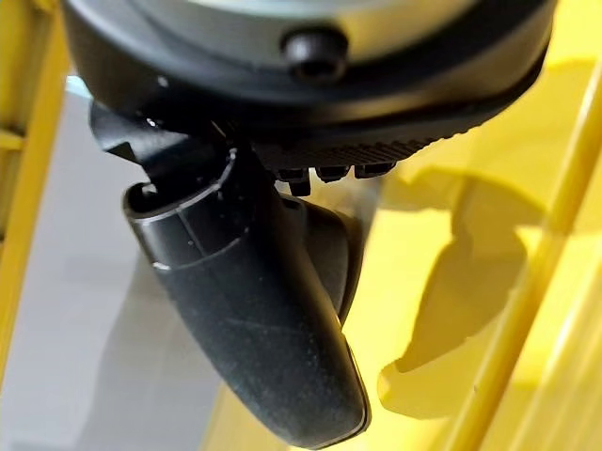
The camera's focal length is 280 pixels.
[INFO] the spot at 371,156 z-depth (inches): 3
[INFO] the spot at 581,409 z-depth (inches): 3
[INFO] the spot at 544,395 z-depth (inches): 3
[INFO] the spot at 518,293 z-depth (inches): 4
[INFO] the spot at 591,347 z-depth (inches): 3
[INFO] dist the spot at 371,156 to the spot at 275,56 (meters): 0.04
